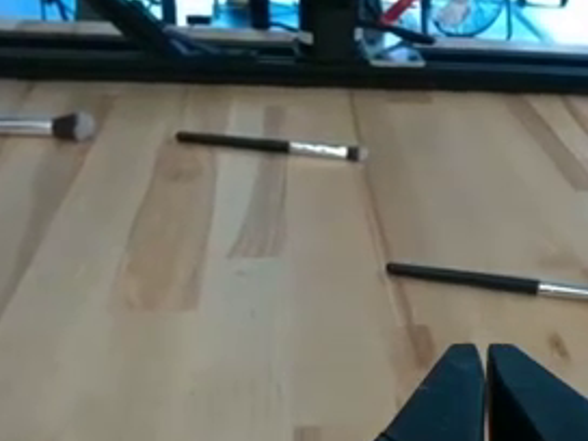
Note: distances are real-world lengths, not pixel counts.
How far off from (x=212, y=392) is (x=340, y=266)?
0.112 m

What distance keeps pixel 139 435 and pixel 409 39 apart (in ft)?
1.644

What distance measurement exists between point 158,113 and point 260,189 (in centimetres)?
15.0

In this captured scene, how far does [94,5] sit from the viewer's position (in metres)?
0.612

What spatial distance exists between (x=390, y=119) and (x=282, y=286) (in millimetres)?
249

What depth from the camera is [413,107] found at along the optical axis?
599 mm

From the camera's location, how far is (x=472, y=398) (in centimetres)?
8.0

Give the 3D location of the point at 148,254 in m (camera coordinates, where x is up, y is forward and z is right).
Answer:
(-0.018, 0.397, -0.075)

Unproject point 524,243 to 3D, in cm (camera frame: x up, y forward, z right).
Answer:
(-1.3, 40.4, 13.7)

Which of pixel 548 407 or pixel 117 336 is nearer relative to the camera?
pixel 548 407

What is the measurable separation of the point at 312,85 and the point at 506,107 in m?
0.173

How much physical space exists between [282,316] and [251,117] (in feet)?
0.849

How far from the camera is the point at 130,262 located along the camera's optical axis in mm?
389

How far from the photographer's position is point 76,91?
61.4 cm

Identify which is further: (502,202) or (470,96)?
(470,96)

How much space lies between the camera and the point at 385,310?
34.8cm

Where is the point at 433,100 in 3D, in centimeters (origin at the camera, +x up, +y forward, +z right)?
(10.6, 61.7, 12.4)

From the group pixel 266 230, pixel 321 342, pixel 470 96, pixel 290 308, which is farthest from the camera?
pixel 470 96

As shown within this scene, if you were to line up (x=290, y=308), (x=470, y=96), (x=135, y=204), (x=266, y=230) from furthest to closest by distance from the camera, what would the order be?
1. (x=470, y=96)
2. (x=135, y=204)
3. (x=266, y=230)
4. (x=290, y=308)

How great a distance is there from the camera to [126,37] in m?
0.630

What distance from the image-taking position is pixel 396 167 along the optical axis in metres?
0.494

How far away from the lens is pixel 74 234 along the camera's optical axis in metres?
0.416

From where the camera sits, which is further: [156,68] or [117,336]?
[156,68]
